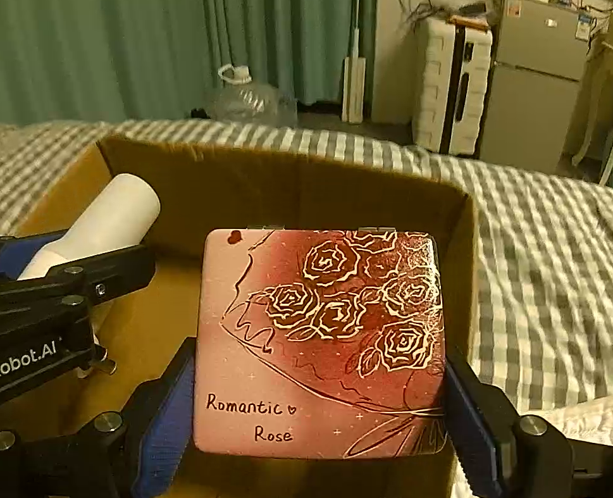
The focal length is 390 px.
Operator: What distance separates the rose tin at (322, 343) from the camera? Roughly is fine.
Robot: 10 cm.
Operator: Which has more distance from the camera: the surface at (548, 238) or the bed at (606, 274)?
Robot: The surface at (548, 238).
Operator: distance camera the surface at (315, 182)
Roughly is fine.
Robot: 18 cm.
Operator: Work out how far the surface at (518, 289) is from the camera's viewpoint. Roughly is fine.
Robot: 25 cm.
